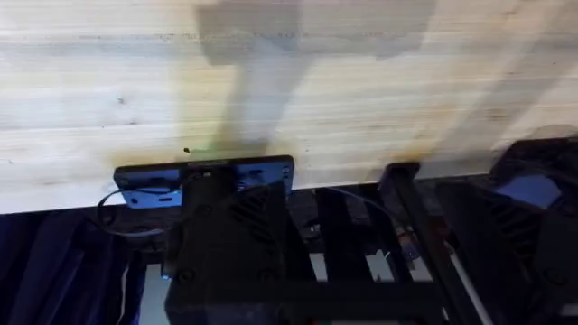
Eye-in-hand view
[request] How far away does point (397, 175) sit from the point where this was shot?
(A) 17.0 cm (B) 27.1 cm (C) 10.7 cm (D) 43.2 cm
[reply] D
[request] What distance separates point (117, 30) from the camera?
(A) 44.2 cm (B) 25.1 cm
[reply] B
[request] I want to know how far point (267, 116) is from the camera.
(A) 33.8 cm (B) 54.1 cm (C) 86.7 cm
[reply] A
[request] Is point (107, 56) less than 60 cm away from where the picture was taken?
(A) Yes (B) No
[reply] A
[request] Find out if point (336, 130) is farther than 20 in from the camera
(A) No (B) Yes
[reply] A
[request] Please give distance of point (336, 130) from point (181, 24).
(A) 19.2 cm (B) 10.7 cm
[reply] A
